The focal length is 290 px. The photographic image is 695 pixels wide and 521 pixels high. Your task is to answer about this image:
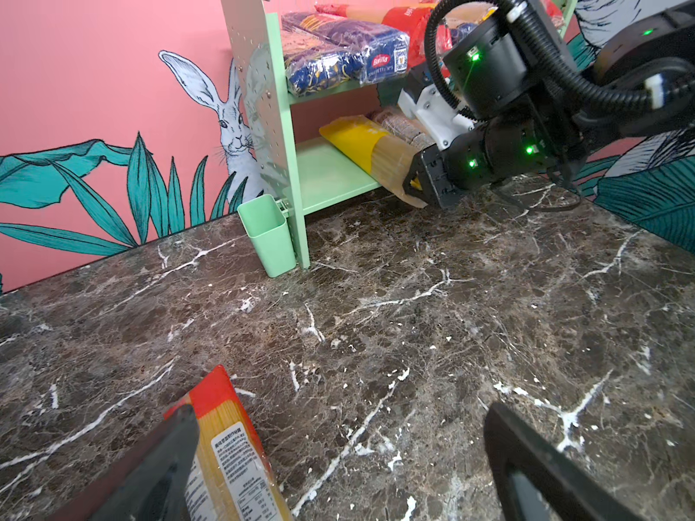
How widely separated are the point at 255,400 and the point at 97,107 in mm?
494

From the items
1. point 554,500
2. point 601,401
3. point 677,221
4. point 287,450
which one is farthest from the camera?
point 677,221

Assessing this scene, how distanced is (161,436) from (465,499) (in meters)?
0.341

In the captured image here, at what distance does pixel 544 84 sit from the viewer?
0.223 metres

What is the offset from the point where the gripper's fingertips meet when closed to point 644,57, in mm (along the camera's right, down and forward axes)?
(184, -164, 85)

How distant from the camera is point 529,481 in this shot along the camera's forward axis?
3.16 inches

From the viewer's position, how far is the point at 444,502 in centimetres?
30.8

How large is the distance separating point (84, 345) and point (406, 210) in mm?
597

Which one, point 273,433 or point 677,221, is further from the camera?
point 677,221

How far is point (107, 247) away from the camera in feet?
1.884

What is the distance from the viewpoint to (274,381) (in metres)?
0.391

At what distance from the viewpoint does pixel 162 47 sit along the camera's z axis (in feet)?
1.485

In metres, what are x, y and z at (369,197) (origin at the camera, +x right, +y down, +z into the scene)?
(0.049, -0.134, 0.659)

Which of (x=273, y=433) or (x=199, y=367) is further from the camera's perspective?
(x=199, y=367)

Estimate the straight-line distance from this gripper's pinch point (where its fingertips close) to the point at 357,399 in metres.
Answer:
0.301

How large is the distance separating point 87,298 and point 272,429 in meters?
0.401

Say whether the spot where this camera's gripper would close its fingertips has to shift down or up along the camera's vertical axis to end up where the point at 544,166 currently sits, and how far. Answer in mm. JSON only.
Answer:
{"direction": "up", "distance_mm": 121}

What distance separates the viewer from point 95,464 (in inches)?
13.09

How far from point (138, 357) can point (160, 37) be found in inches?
18.20

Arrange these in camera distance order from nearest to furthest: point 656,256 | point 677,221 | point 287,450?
point 287,450 → point 656,256 → point 677,221

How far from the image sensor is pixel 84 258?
564mm

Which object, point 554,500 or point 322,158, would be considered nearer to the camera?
point 554,500

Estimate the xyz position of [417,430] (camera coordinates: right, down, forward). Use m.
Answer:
(0.081, 0.185, 0.350)

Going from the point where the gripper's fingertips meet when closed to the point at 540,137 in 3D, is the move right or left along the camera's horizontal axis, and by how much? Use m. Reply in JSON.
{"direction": "right", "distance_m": 0.158}

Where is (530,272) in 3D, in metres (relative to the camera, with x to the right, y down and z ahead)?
(0.308, 0.018, 0.504)

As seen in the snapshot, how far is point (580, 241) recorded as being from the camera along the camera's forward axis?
54.9 cm

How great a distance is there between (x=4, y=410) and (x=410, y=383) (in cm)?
52.9
